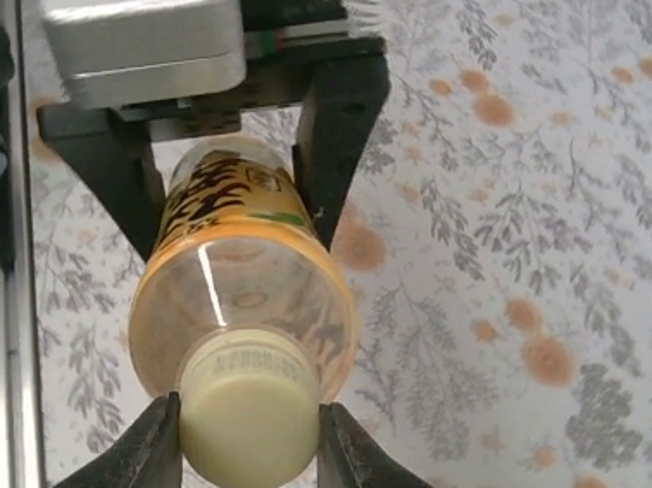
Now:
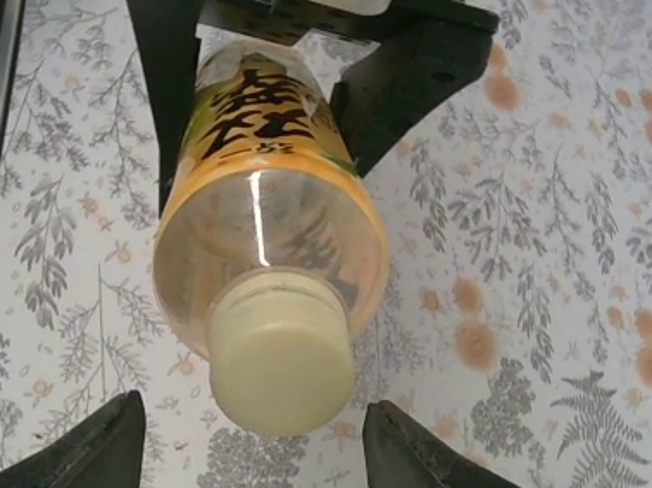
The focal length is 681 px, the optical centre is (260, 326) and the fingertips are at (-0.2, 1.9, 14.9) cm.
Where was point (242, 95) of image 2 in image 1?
[187, 190]
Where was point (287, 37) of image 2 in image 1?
[229, 125]
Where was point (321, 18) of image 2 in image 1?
[237, 100]
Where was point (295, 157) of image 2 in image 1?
[221, 226]
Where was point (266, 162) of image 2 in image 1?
[194, 240]
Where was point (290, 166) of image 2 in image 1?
[216, 235]
